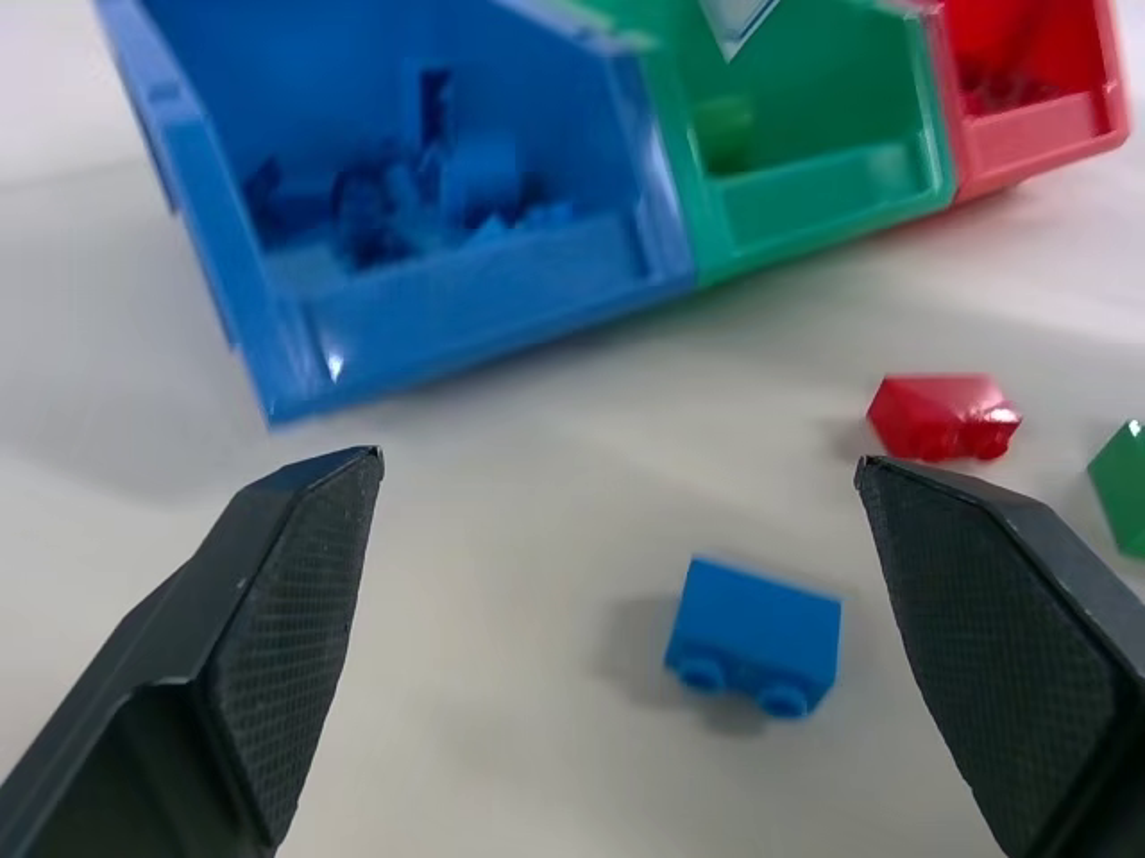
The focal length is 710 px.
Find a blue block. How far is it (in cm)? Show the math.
Location: (752, 637)
Edges: (675, 617), (837, 667)
Apparent size = sqrt((837 - 675)^2 + (667 - 617)^2) = 170 px
Physical size: about 3.1 cm
Depth = focal length * physical size / apparent size = 710 * 3.1 / 170 = 12.9 cm
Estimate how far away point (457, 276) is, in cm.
17.7
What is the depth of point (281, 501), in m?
0.074
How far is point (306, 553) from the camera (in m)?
0.074
